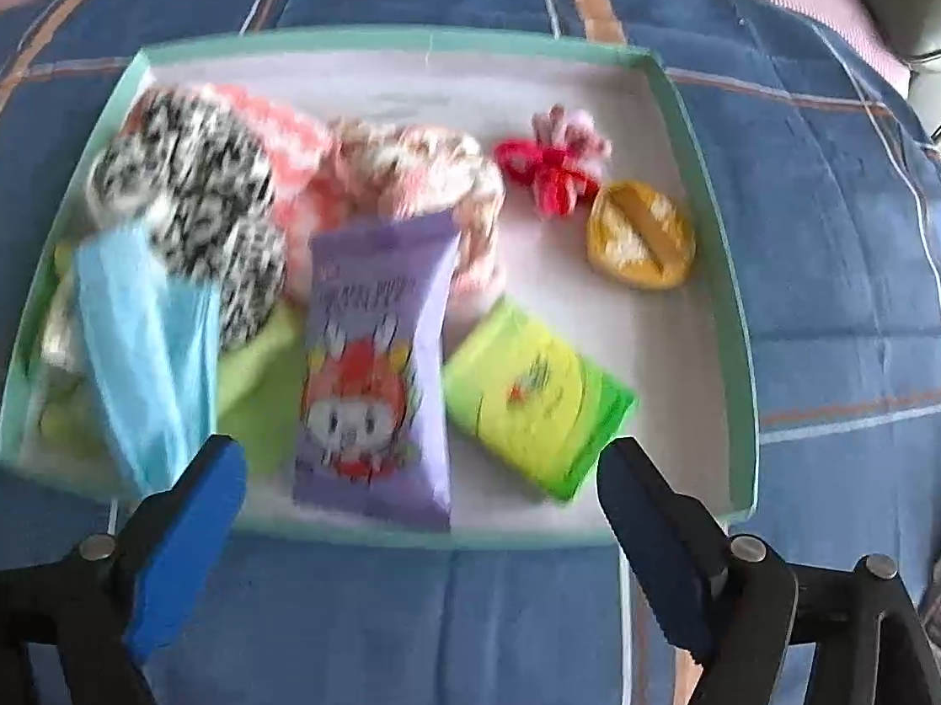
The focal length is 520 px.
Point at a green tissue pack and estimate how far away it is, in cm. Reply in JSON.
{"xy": [535, 395], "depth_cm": 16.5}
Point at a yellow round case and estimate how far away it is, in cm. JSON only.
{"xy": [640, 236], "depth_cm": 19.7}
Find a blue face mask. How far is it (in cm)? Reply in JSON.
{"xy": [138, 354], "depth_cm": 13.0}
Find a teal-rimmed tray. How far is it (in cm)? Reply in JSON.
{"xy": [721, 290], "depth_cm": 18.4}
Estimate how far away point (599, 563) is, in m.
0.161
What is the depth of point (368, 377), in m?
0.159
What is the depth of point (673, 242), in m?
0.196
